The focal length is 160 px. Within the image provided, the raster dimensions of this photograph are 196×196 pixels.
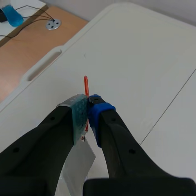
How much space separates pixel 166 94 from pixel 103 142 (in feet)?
0.816

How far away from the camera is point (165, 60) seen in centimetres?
33.9

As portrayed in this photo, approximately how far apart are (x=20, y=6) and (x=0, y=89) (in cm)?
49.7

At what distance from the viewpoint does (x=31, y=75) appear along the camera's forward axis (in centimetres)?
37.8

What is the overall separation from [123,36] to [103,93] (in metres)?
0.160

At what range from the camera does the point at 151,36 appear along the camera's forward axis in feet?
1.218

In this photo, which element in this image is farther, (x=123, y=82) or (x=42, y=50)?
(x=42, y=50)

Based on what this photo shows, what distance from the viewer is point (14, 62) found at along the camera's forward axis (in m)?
0.702

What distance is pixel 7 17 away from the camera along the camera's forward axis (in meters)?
0.766

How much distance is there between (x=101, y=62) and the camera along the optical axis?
1.184 ft

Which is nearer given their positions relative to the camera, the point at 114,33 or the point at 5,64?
the point at 114,33

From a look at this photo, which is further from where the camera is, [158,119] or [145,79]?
[145,79]

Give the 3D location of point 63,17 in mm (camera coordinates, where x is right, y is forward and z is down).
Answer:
(-169, 782, -398)

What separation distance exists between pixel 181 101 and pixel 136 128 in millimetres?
100

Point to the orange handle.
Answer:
(86, 86)

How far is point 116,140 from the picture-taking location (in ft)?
0.239

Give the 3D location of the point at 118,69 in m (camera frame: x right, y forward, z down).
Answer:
(0.044, 0.348, -0.062)

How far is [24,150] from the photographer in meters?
0.064
